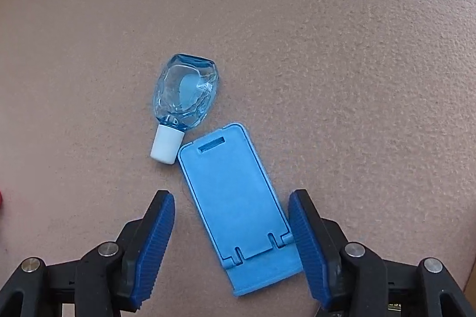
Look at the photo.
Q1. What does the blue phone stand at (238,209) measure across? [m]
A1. 0.036 m

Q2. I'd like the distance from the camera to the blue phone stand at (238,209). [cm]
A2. 12.0 cm

